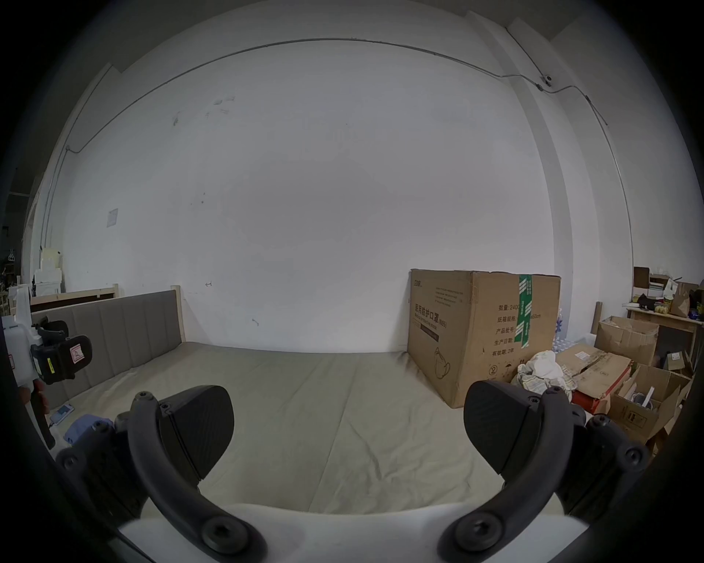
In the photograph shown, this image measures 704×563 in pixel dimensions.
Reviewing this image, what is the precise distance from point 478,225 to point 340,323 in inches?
43.88

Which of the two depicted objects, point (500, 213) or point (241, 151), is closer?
point (241, 151)

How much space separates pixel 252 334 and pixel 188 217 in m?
0.922

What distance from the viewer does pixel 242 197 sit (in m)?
1.119

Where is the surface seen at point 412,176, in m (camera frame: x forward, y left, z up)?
(1.165, -0.376, 0.660)

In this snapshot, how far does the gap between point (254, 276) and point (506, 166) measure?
2.011 m

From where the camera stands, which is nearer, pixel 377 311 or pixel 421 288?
pixel 421 288

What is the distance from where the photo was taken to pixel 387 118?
1129mm

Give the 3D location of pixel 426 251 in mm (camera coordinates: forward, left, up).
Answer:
(1203, -453, 188)

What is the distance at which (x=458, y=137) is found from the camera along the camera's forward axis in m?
1.156

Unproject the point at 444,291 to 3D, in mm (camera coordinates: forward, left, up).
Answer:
(784, -369, -37)

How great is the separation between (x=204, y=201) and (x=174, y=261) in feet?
1.531

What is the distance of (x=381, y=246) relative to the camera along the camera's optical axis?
118.7cm

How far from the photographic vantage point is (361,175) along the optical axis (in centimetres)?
115.2

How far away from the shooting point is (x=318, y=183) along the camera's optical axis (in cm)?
114.3

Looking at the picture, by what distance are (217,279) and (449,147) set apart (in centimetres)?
179.1

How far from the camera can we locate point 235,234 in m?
1.131

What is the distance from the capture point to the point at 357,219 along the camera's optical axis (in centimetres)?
116.8

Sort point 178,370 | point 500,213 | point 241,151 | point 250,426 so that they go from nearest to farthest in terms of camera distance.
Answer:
point 250,426 → point 178,370 → point 241,151 → point 500,213

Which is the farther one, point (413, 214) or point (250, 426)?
point (413, 214)

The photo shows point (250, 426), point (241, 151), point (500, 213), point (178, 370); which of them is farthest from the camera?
point (500, 213)

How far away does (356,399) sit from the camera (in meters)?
0.707

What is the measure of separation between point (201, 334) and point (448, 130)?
2.254 meters
